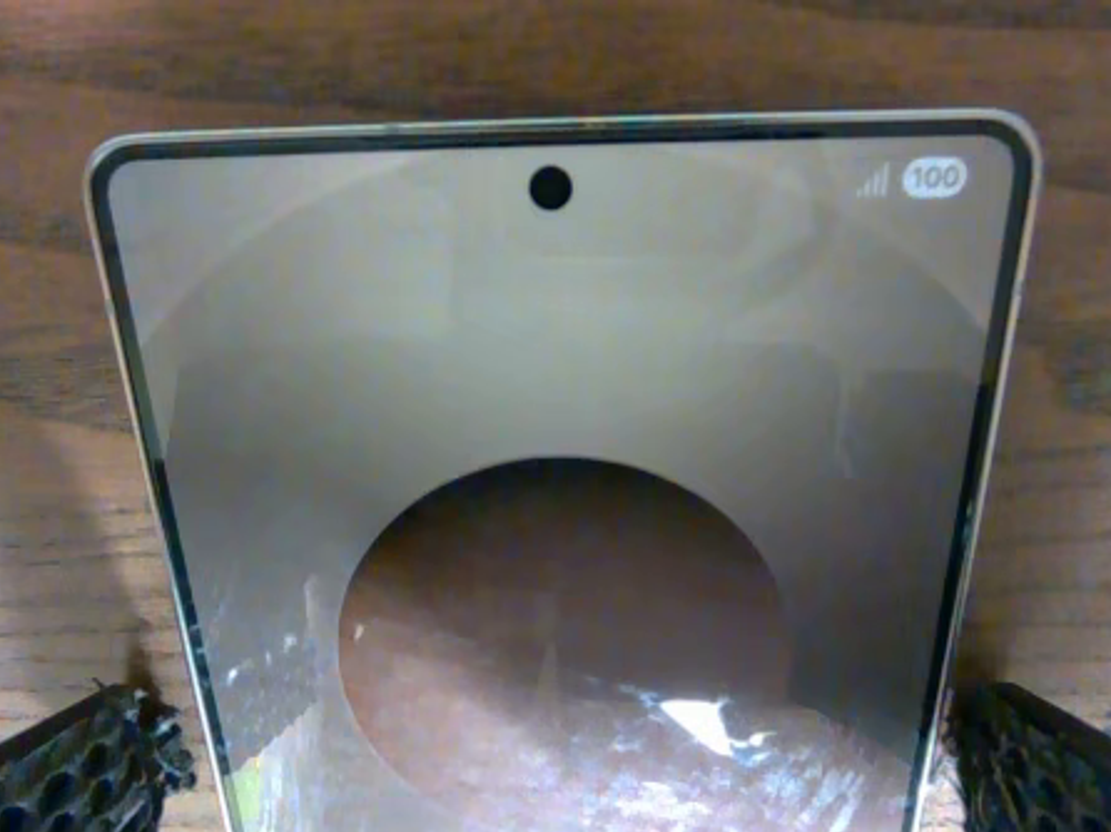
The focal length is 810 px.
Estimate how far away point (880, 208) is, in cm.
7.4
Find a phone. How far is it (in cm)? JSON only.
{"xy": [564, 369], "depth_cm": 7.9}
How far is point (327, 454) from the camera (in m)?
0.083
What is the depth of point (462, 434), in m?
0.082
